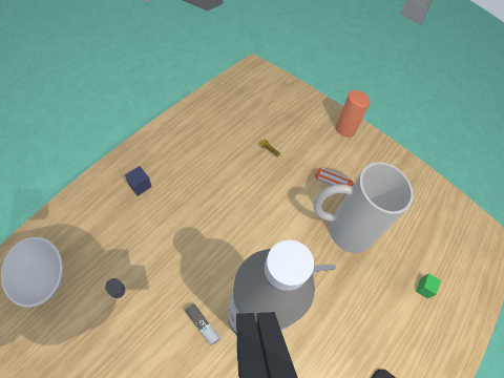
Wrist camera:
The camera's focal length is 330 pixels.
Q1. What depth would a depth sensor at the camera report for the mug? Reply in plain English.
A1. The mug sits about 35cm away.

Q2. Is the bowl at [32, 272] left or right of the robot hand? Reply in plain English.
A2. Looks like left.

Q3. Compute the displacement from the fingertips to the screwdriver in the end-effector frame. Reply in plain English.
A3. About 14cm right, 5cm up and 33cm forward.

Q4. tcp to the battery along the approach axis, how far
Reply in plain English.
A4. Around 22cm to go.

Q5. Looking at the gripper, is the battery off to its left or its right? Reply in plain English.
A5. Left, no doubt.

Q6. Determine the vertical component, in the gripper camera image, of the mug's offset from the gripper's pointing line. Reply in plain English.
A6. Around 2cm up, I think.

